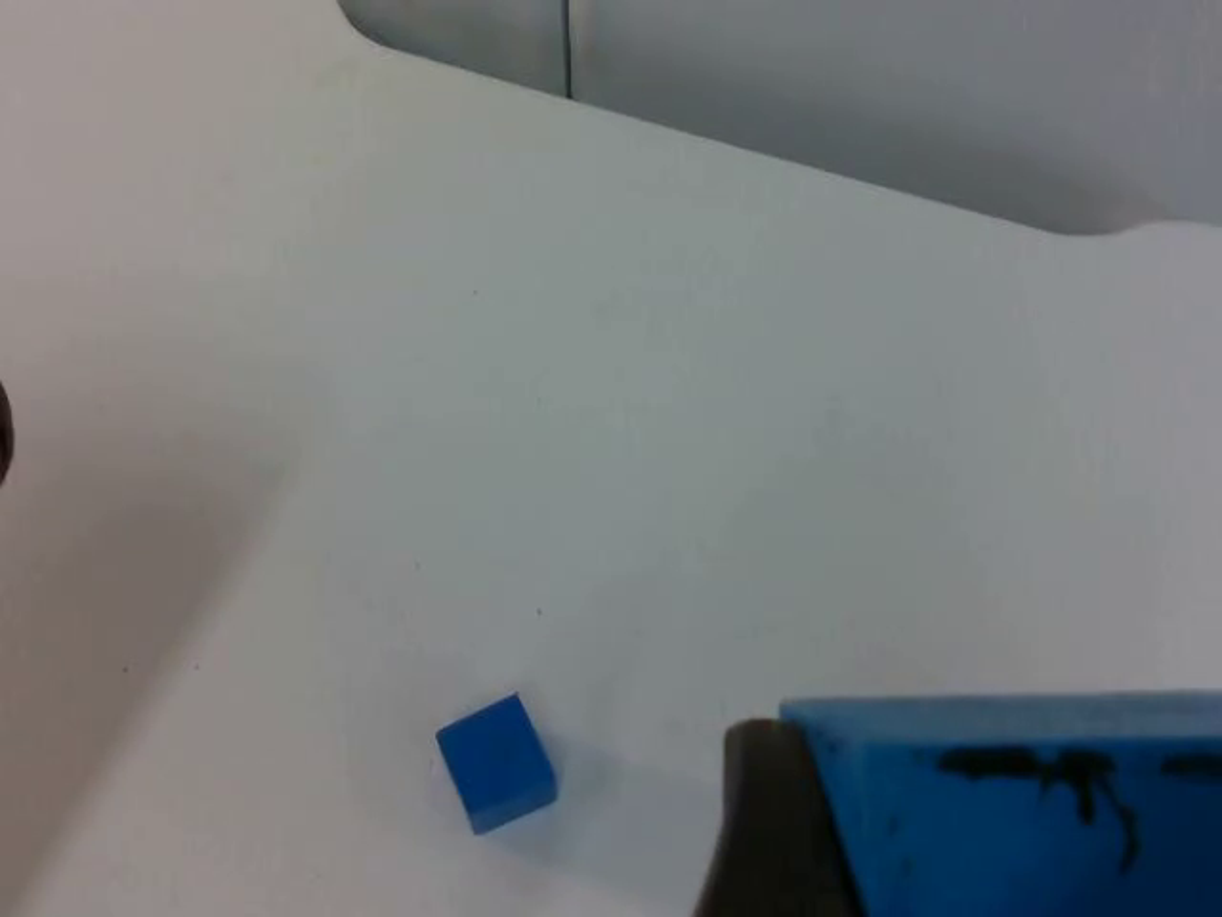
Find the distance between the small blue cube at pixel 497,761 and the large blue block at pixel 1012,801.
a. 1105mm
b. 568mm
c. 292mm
c.
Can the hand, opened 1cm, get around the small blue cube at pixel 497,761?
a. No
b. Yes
a.
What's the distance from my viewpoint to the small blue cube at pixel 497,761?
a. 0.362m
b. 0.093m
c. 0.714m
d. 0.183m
a.
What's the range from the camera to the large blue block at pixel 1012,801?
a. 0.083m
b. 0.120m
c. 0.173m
a.
